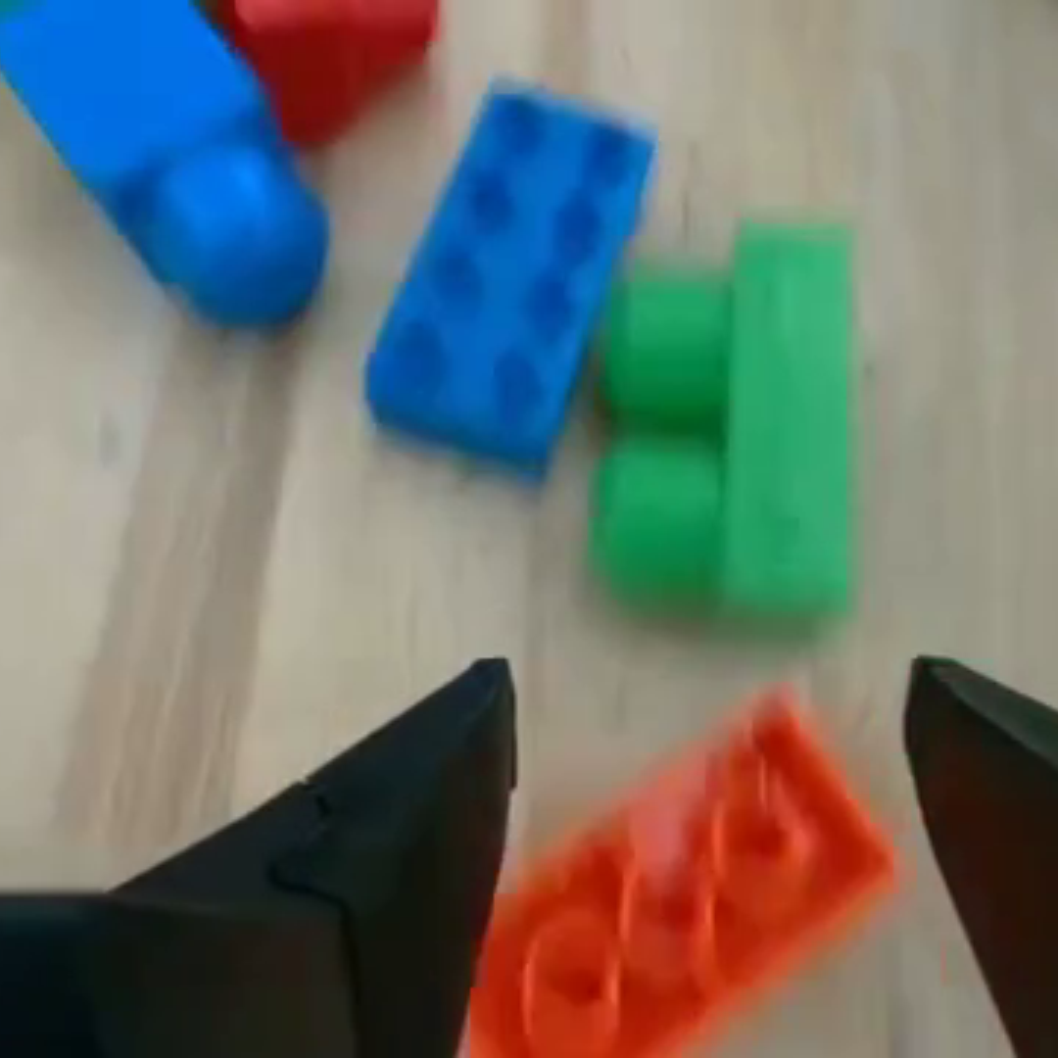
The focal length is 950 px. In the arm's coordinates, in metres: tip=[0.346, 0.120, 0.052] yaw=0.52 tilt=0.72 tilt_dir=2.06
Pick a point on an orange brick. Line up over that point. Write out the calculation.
Orange brick: at (674, 880)
Where the gripper would land: (672, 755)
Error right in the picture ≈ -0.001 m
Error up in the picture ≈ -0.019 m
Picture right, in the arm's axes = (cos(yaw), sin(yaw)) = (cos(0.52), sin(0.52)) = (0.868, 0.497)
Picture up, in the arm's axes = (-sin(yaw), cos(yaw)) = (-0.497, 0.868)
Move = error right × picture right + error up × picture up = -0.001 × (0.868, 0.497) + (-0.019) × (-0.497, 0.868) = (0.009, -0.017) m
Target = tip + move = (0.346, 0.120) + (0.009, -0.017) = (0.355, 0.103) m
Length of the move = √(0.009² + (-0.017)²) = 0.019 m
Already lined up (within 0.02 m)? 0.019 < 0.02, so yes
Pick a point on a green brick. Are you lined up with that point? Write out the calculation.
Green brick: at (736, 418)
Where the gripper would land: (672, 755)
Error right in the picture ≈ 0.007 m
Error up in the picture ≈ 0.045 m
Picture right, in the arm's axes = (cos(yaw), sin(yaw)) = (cos(0.52), sin(0.52)) = (0.868, 0.497)
Picture up, in the arm's axes = (-sin(yaw), cos(yaw)) = (-0.497, 0.868)
Move = error right × picture right + error up × picture up = 0.007 × (0.868, 0.497) + 0.045 × (-0.497, 0.868) = (-0.016, 0.043) m
Target = tip + move = (0.346, 0.120) + (-0.016, 0.043) = (0.330, 0.163) m
Length of the move = √((-0.016)² + 0.043²) = 0.046 m
Lined up (within 0.02 m)? 0.046 ≥ 0.02, so no
